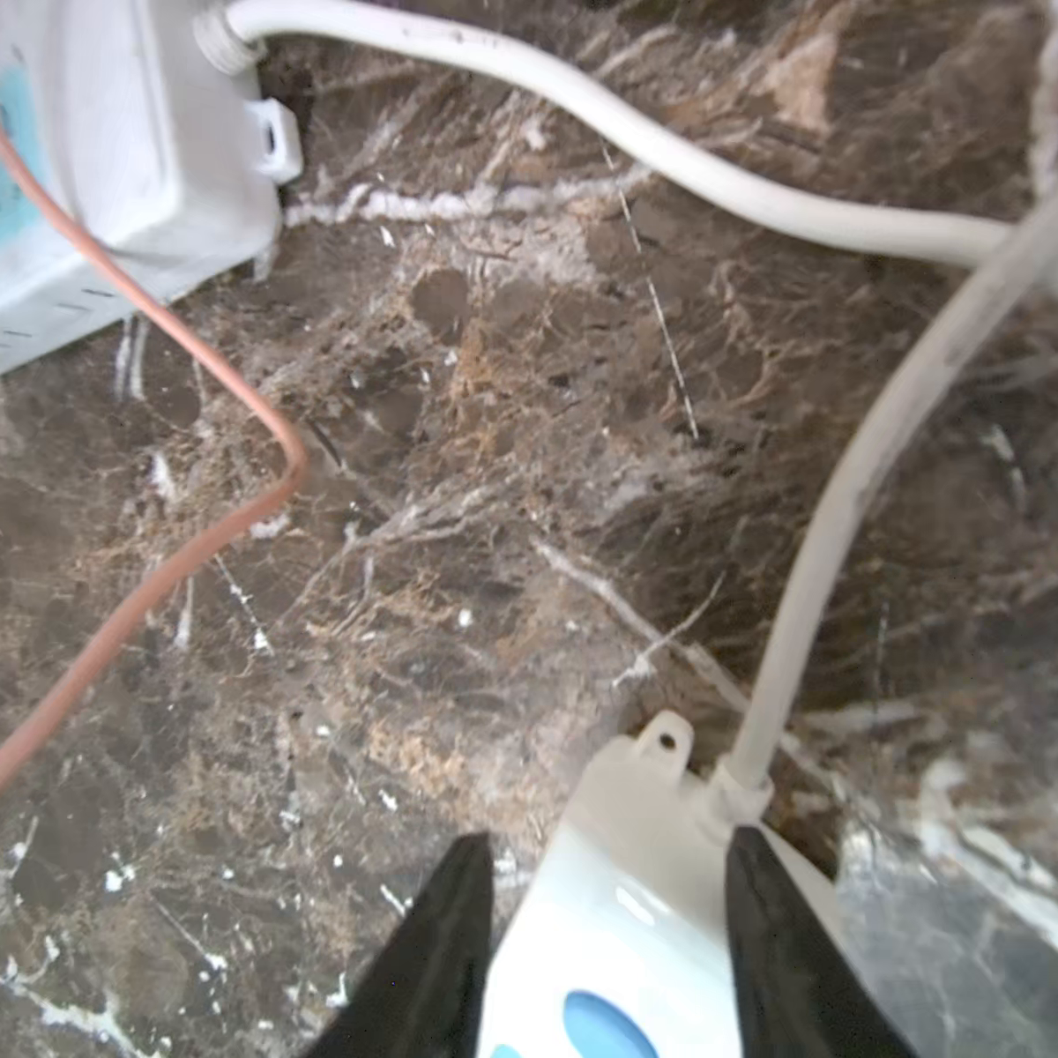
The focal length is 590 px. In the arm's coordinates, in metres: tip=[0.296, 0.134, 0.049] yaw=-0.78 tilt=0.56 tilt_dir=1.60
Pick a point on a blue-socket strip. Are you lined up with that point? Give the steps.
Blue-socket strip: pixel (625, 898)
Spot straight below the gripper: (673, 757)
Gap right in the picture ≈ 0.002 m
Gap up in the picture ≈ -0.009 m
Picture right, in the arm's axes = (cos(yaw), sin(yaw)) = (cos(-0.78), sin(-0.78)) = (0.711, -0.703)
Picture up, in the arm's axes = (-sin(yaw), cos(yaw)) = (0.703, 0.711)
Move = gap right × picture right + gap up × picture up = 0.002 × (0.711, -0.703) + (-0.009) × (0.703, 0.711) = (-0.005, -0.008) m
New position = tip + move = (0.296, 0.134) + (-0.005, -0.008) = (0.291, 0.126) m
Distance to move = √((-0.005)² + (-0.008)²) = 0.009 m
Lined up (within 0.02 m)? 0.009 < 0.02, so yes
